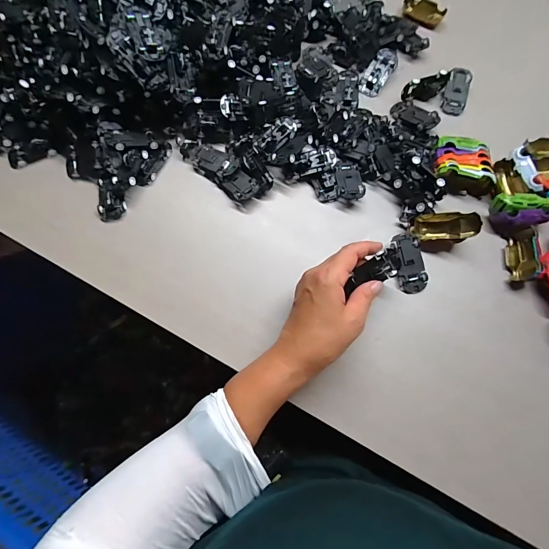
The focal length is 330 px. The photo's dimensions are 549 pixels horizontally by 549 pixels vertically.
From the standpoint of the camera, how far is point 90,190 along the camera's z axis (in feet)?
1.336

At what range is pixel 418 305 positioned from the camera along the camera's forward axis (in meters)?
0.363

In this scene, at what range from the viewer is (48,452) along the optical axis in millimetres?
849

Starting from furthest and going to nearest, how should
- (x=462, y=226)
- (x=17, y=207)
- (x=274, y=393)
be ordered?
(x=17, y=207) > (x=462, y=226) > (x=274, y=393)

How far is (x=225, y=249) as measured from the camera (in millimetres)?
396

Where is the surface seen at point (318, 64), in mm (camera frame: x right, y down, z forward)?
(59, -281, 445)

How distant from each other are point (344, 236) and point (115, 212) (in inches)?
10.72

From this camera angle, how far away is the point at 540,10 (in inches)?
21.00

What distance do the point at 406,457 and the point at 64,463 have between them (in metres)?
0.904

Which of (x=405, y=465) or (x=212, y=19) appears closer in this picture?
(x=405, y=465)

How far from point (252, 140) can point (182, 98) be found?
97 mm

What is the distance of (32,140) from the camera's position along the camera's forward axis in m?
0.417

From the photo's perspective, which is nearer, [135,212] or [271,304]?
[271,304]

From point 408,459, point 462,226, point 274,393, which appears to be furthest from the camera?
point 462,226

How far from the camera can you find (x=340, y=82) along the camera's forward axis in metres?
0.459

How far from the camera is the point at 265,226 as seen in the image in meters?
0.397

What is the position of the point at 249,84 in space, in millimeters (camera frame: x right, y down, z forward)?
(-29, -227, 396)

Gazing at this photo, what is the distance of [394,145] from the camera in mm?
421

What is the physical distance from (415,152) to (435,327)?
8.60 inches

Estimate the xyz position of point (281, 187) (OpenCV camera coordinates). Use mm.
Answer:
(8, -108, 415)

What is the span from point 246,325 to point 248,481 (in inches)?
5.66

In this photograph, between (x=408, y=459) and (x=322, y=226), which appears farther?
(x=322, y=226)

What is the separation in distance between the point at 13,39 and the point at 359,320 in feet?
1.631
